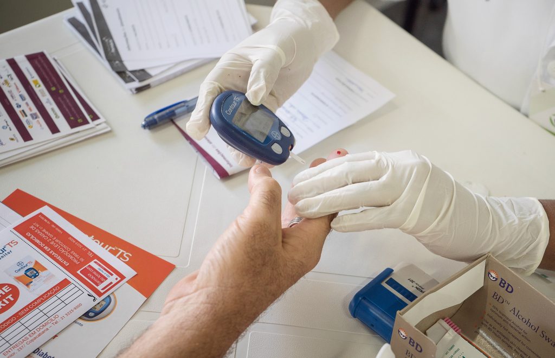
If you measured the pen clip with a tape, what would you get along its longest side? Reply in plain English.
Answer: About 0.041 meters.
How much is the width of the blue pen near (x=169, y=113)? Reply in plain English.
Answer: 0.013 meters wide.
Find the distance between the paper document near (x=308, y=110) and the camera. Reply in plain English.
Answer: Approximately 0.618 meters.
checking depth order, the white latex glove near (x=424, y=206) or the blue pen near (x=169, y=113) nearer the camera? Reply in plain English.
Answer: Going with the white latex glove.
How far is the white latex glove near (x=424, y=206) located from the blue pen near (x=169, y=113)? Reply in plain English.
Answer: Somewhere around 0.250 meters.
